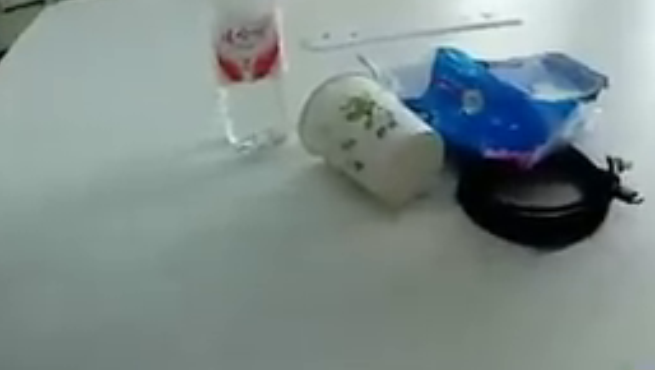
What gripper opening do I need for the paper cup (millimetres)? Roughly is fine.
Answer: 61
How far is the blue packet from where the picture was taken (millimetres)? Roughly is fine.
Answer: 391
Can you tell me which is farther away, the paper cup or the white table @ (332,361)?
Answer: paper cup
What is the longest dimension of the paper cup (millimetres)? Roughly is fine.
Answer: 105
